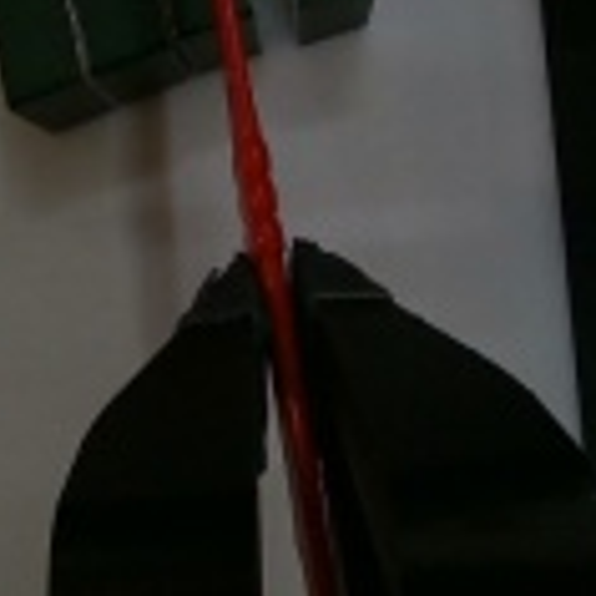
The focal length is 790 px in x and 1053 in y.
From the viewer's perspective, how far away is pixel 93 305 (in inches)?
8.86

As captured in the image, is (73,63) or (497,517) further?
(73,63)

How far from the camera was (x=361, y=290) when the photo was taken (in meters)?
0.112

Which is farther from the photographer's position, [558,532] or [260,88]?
[260,88]

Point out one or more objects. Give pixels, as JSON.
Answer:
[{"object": "knife", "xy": [224, 2]}]

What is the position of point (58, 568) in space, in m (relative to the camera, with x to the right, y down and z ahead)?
(-0.022, 0.018, 0.072)

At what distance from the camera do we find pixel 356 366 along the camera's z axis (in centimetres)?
9.5

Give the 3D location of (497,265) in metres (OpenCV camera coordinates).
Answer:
(0.056, -0.007, 0.226)

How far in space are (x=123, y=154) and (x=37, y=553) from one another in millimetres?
88

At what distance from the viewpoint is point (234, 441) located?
0.082 metres

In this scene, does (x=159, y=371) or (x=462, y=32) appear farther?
(x=462, y=32)

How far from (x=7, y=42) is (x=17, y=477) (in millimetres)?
94

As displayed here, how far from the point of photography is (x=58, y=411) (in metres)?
0.225

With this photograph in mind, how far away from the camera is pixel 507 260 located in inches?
8.90

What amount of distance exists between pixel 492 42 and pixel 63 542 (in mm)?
185

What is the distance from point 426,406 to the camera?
0.086m

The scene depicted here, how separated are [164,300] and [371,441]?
0.150 metres

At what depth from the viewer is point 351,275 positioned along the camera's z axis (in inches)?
4.62
